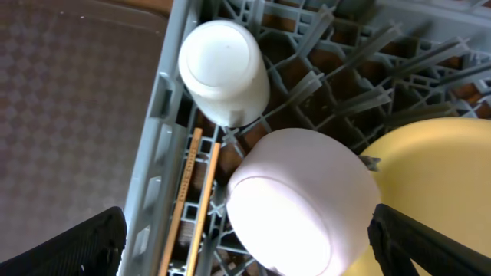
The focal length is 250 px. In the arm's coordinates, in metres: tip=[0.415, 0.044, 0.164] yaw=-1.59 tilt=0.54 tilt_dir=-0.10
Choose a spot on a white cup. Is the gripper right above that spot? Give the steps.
White cup: at (224, 70)
Going straight down, the gripper lands at: (238, 197)
Error right in the picture ≈ -0.010 m
Error up in the picture ≈ 0.087 m
Picture right, in the arm's axes = (cos(yaw), sin(yaw)) = (cos(-1.59), sin(-1.59)) = (-0.019, -1.000)
Picture up, in the arm's axes = (-sin(yaw), cos(yaw)) = (1.000, -0.019)
Move = error right × picture right + error up × picture up = -0.010 × (-0.019, -1.000) + 0.087 × (1.000, -0.019) = (0.087, 0.008) m
Goal = tip + move = (0.415, 0.044) + (0.087, 0.008) = (0.502, 0.052) m
Length of the move = √(0.087² + 0.008²) = 0.087 m
Lined up (within 0.02 m)? 0.087 ≥ 0.02, so no
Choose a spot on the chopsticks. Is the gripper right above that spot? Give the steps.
Chopsticks: at (205, 201)
Going straight down, the gripper lands at: (238, 197)
Error right in the picture ≈ -0.030 m
Error up in the picture ≈ -0.012 m
Picture right, in the arm's axes = (cos(yaw), sin(yaw)) = (cos(-1.59), sin(-1.59)) = (-0.019, -1.000)
Picture up, in the arm's axes = (-sin(yaw), cos(yaw)) = (1.000, -0.019)
Move = error right × picture right + error up × picture up = -0.030 × (-0.019, -1.000) + (-0.012) × (1.000, -0.019) = (-0.011, 0.030) m
Goal = tip + move = (0.415, 0.044) + (-0.011, 0.030) = (0.404, 0.074) m
Length of the move = √((-0.011)² + 0.030²) = 0.032 m
Lined up (within 0.02 m)? 0.032 ≥ 0.02, so no
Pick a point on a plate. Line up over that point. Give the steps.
Plate: at (441, 156)
Going straight down, the gripper lands at: (238, 197)
Error right in the picture ≈ 0.149 m
Error up in the picture ≈ 0.030 m
Picture right, in the arm's axes = (cos(yaw), sin(yaw)) = (cos(-1.59), sin(-1.59)) = (-0.019, -1.000)
Picture up, in the arm's axes = (-sin(yaw), cos(yaw)) = (1.000, -0.019)
Move = error right × picture right + error up × picture up = 0.149 × (-0.019, -1.000) + 0.030 × (1.000, -0.019) = (0.027, -0.150) m
Goal = tip + move = (0.415, 0.044) + (0.027, -0.150) = (0.442, -0.106) m
Length of the move = √(0.027² + (-0.150)²) = 0.152 m
Already lined up (within 0.02 m)? 0.152 ≥ 0.02, so no
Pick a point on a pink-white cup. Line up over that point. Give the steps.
Pink-white cup: at (303, 201)
Going straight down, the gripper lands at: (238, 197)
Error right in the picture ≈ 0.039 m
Error up in the picture ≈ 0.003 m
Picture right, in the arm's axes = (cos(yaw), sin(yaw)) = (cos(-1.59), sin(-1.59)) = (-0.019, -1.000)
Picture up, in the arm's axes = (-sin(yaw), cos(yaw)) = (1.000, -0.019)
Move = error right × picture right + error up × picture up = 0.039 × (-0.019, -1.000) + 0.003 × (1.000, -0.019) = (0.002, -0.039) m
Goal = tip + move = (0.415, 0.044) + (0.002, -0.039) = (0.417, 0.005) m
Length of the move = √(0.002² + (-0.039)²) = 0.039 m
Already lined up (within 0.02 m)? 0.039 ≥ 0.02, so no
